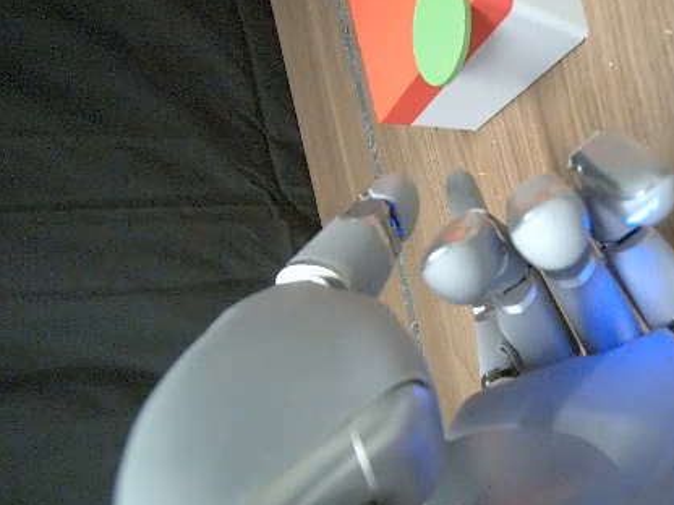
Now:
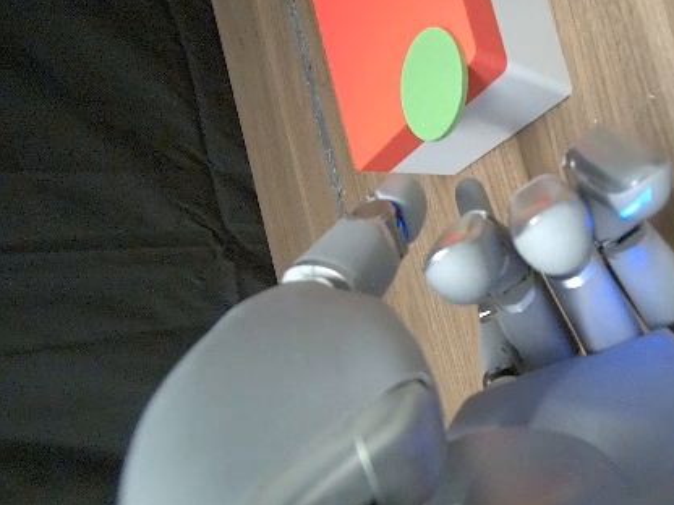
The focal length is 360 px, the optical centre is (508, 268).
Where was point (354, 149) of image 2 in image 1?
[375, 100]
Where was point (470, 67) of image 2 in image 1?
[474, 6]
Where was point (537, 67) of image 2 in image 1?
[547, 6]
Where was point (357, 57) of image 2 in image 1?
[376, 8]
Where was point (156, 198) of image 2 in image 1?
[221, 162]
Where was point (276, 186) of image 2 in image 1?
[322, 151]
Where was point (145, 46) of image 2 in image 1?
[208, 20]
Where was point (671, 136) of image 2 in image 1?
out of view
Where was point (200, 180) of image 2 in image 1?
[257, 146]
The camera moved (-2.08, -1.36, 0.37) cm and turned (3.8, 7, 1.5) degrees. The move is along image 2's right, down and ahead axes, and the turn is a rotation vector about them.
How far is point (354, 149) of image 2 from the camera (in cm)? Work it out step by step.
Match in image 1: (375, 100)
Lens distortion: small, but non-square pixels can throw off triangulation
Estimated depth ≈ 22.3 cm
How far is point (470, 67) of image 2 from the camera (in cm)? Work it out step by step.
Match in image 1: (474, 6)
Lens distortion: small, but non-square pixels can throw off triangulation
Estimated depth ≈ 16.1 cm
